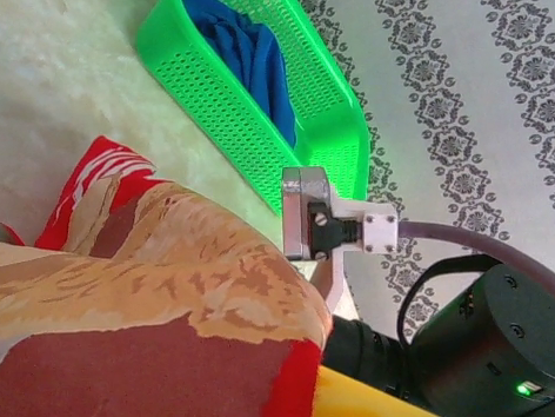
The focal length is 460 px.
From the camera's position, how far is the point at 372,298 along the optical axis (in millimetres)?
794

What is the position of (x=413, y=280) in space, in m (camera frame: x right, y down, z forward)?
(0.221, 0.118, 0.755)

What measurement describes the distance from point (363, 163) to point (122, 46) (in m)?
0.368

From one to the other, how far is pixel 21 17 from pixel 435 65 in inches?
21.31

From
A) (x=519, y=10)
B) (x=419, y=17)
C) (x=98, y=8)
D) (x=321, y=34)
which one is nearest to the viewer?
(x=98, y=8)

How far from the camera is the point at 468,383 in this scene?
0.203 meters

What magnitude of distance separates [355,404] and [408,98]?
2.281ft

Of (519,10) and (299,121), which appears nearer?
(519,10)

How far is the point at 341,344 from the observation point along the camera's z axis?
241mm

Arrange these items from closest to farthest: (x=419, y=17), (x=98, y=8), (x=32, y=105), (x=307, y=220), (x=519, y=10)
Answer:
(x=307, y=220) → (x=32, y=105) → (x=98, y=8) → (x=519, y=10) → (x=419, y=17)

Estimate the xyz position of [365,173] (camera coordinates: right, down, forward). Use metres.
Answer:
(0.125, -0.049, 0.665)

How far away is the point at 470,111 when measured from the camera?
670 millimetres

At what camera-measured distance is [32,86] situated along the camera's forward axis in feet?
1.233

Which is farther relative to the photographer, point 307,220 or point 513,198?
point 513,198

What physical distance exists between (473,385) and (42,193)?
1.058 feet

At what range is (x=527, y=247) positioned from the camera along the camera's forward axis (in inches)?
26.13

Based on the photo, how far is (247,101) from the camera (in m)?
0.457

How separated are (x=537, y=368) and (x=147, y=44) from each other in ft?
1.440

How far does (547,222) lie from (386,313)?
287 mm

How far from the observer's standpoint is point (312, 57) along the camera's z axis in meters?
0.672

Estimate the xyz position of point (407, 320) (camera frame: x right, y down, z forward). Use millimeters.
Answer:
(216, 187, 772)

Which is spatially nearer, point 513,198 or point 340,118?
point 513,198

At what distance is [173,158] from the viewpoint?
49.0 centimetres
